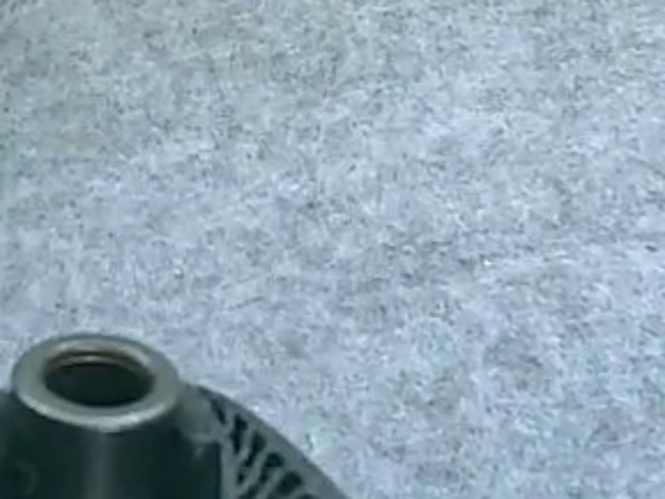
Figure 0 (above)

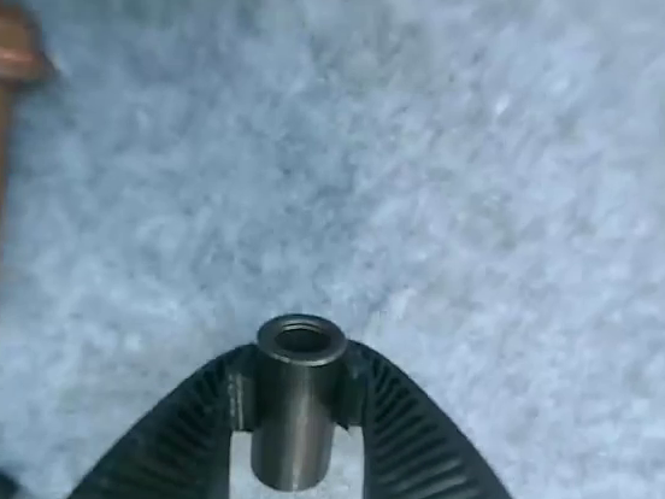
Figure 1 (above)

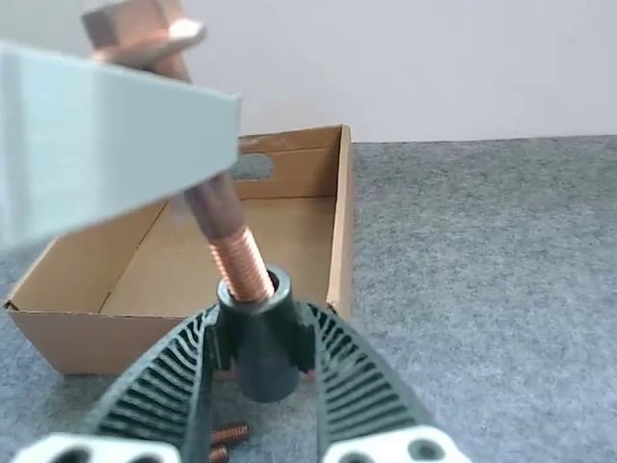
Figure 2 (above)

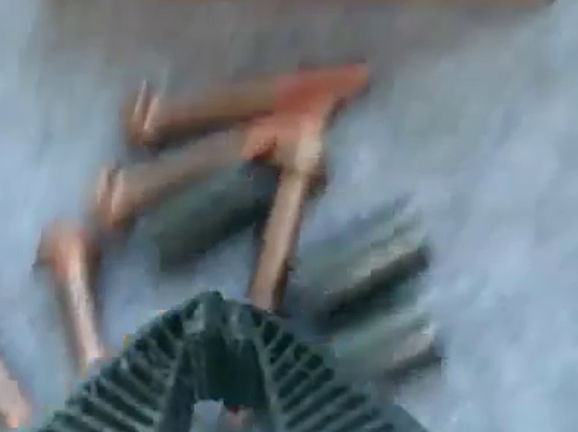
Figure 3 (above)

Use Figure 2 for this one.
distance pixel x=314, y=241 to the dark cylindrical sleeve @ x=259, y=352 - 0.228 m
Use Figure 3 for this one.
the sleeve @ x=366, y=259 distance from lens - 0.169 m
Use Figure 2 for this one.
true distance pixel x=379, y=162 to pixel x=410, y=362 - 0.217 m
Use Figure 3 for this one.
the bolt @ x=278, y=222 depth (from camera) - 0.179 m
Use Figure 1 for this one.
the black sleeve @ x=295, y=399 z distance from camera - 0.112 m
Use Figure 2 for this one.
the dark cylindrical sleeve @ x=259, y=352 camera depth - 0.109 m
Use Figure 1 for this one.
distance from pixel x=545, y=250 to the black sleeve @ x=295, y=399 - 0.066 m
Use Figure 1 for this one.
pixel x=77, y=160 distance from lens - 0.126 m
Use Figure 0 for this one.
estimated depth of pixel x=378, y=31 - 0.255 m
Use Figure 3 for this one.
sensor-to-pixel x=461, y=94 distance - 0.187 m
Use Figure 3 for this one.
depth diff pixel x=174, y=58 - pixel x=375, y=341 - 0.063 m
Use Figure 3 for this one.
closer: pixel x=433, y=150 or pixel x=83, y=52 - Pixel x=433, y=150
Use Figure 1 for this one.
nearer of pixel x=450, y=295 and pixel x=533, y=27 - Pixel x=533, y=27
